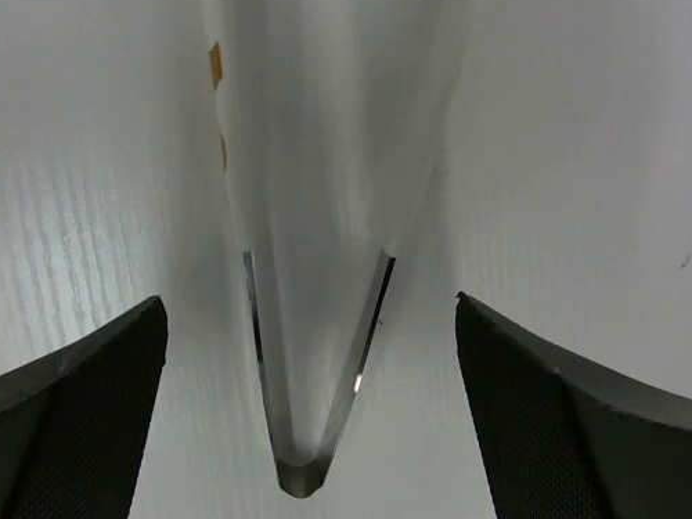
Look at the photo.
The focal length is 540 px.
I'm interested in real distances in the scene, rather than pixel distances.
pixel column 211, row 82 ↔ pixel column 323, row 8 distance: 0.036 metres
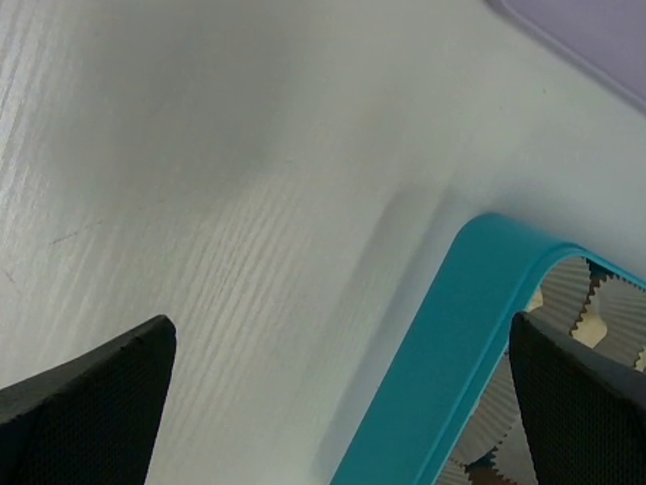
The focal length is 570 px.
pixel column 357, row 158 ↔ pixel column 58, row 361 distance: 0.146 metres
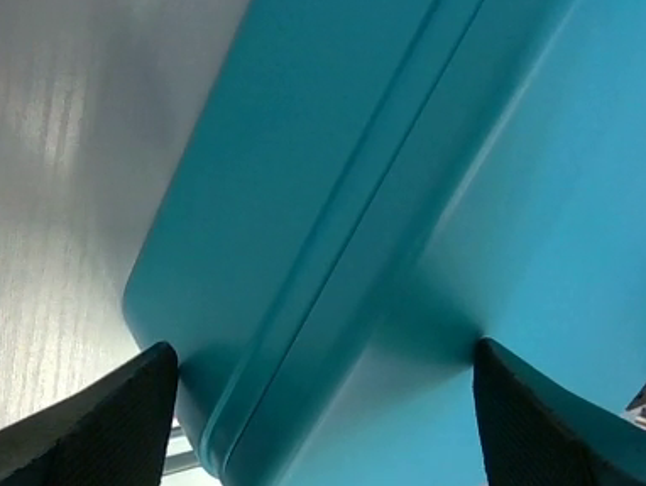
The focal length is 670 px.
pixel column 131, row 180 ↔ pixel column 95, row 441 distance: 0.074 metres
